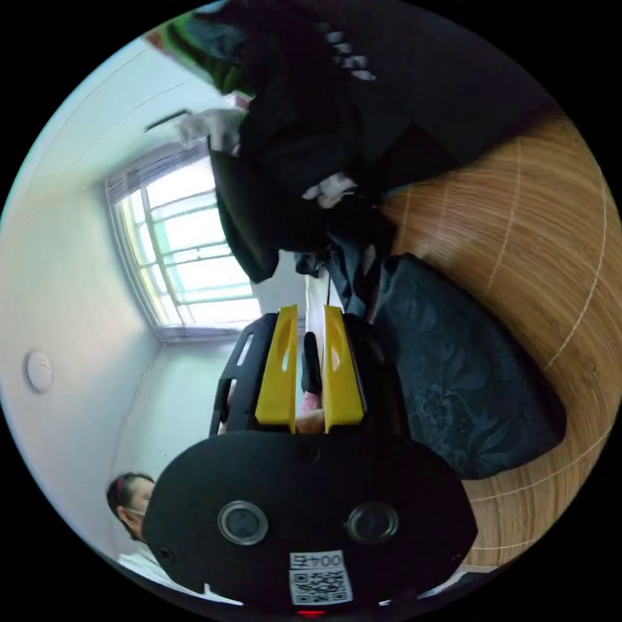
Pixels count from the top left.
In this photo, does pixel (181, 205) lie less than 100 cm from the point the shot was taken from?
No.
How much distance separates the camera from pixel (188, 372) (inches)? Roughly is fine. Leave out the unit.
109
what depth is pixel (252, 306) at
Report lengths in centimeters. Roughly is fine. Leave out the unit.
325
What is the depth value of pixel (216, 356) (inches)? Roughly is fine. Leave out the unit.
122
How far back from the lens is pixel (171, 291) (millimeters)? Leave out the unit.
2820
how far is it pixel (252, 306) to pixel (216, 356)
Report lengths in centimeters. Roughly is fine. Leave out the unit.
118
